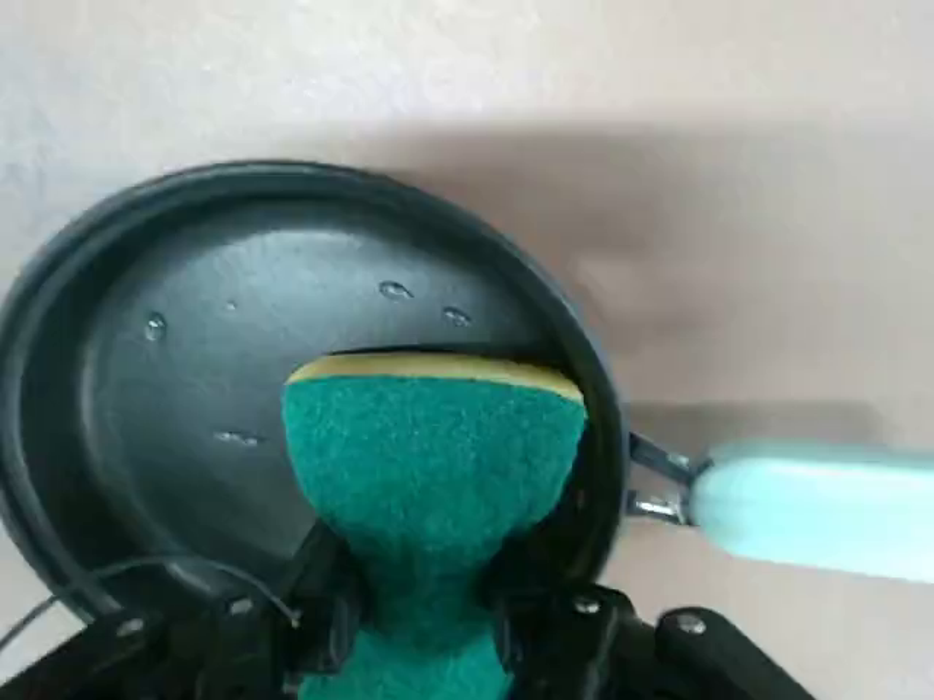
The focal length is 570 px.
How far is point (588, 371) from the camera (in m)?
0.13
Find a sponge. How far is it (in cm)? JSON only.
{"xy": [429, 458], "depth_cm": 12.2}
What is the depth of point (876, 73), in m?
0.13
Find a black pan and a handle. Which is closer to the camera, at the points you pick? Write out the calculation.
Black pan: at (156, 328), depth ≈ 15.4 cm
Handle: at (848, 509), depth ≈ 12.6 cm
Compare the depths: 12.6 < 15.4
Answer: handle
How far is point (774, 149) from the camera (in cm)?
13.6
